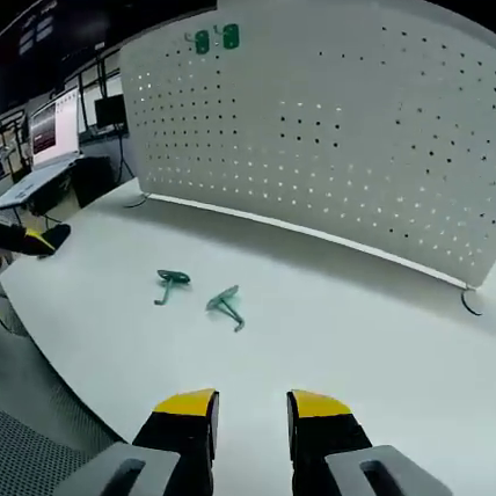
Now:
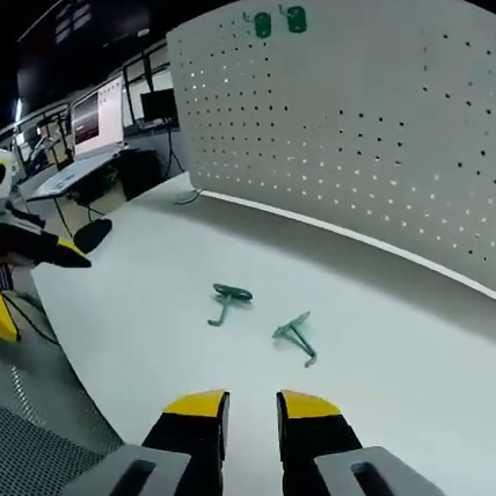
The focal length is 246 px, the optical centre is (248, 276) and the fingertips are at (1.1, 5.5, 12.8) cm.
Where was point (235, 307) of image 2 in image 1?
[176, 289]
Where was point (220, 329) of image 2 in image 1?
[163, 307]
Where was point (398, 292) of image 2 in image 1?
[330, 271]
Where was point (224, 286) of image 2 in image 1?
[167, 272]
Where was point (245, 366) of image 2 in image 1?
[184, 336]
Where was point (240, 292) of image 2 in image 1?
[180, 276]
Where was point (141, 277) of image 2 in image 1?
[98, 271]
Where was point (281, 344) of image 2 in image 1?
[214, 316]
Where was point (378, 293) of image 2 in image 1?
[308, 273]
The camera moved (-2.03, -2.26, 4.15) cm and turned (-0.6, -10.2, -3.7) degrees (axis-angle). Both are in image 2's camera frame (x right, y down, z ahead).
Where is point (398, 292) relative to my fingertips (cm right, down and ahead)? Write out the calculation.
Same point in image 1: (330, 271)
Lens distortion: too large to triangulate
Depth ~ 25.3 cm
Right of the camera ~ 17.7 cm
Down from the camera ~ 1.9 cm
From the fingertips = (right, down, depth) - fingertips = (17.7, 1.9, 25.3) - (1.1, 5.5, 12.8) = (16.6, -3.6, 12.5) cm
Would the fingertips close on that exact spot? no
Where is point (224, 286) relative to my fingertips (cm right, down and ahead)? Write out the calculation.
Same point in image 1: (167, 272)
Lens distortion: small
Corrected for the turn = (167, 272) rotated by (0.6, 10.2, 3.7) degrees = (214, 266)
Parallax in y = 266 - 286 = -20 px
Pixels from centre = 266 - 276 = -10 px
Depth = (focal length * move down - pixels from centre * move ahead) / parallax = (246 * (-2.26) - (-10) * 4.15) / (-20) = (-555.96 - (-41.5)) / (-20) = -514.46 / (-20) = 25.7 cm
Right of the camera = (x - centre x) * depth / focal length = (224 - 248) * 25.7 / 246 = -2.5 cm
Down from the camera = (y - centre y) * depth / focal length = (286 - 276) * 25.7 / 246 = 1.0 cm
From the fingertips = (right, down, depth) - fingertips = (-2.5, 1.0, 25.7) - (1.1, 5.5, 12.8) = (-3.6, -4.5, 12.9) cm
Would the fingertips close on that exact spot? no
